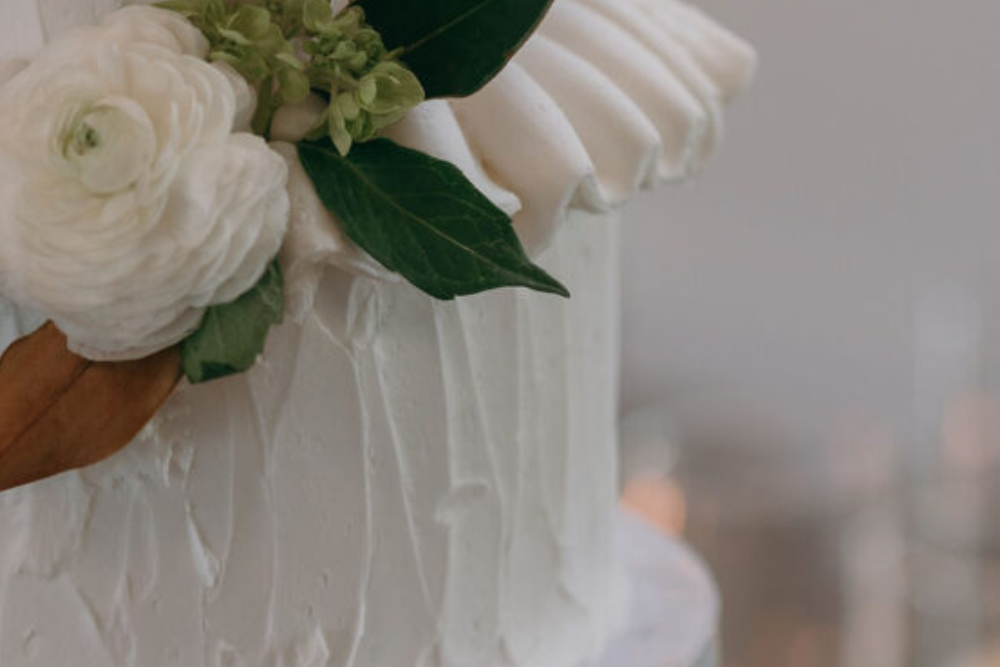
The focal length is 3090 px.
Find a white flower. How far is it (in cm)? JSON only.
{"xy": [123, 185], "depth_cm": 59.8}
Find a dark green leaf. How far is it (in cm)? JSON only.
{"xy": [422, 219], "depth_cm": 62.1}
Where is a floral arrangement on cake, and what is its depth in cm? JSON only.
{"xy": [243, 129], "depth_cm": 62.5}
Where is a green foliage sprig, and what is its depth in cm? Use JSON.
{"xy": [304, 55], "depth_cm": 64.3}
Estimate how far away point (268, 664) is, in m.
0.657
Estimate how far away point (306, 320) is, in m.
0.651
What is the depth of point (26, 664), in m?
0.651
